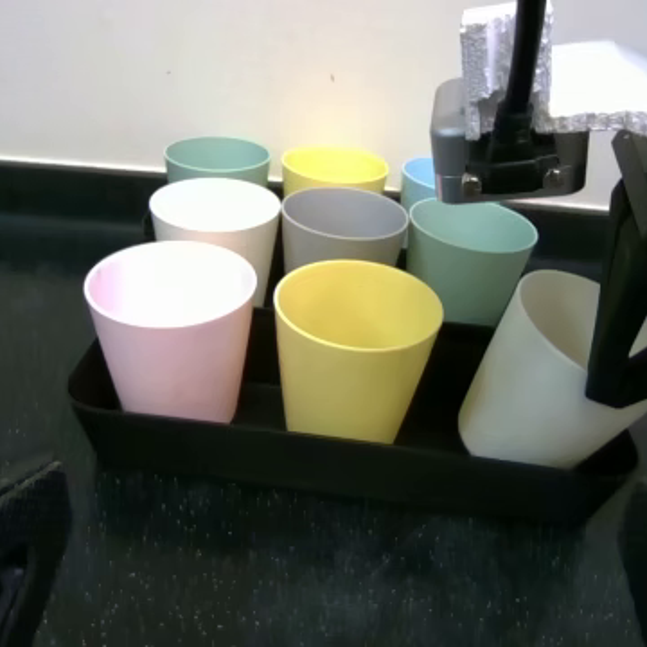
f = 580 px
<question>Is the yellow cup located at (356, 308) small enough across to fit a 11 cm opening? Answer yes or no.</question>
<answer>Yes</answer>
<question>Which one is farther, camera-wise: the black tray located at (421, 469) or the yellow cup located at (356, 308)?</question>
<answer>The yellow cup</answer>
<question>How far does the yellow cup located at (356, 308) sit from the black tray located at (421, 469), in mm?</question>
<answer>85 mm</answer>
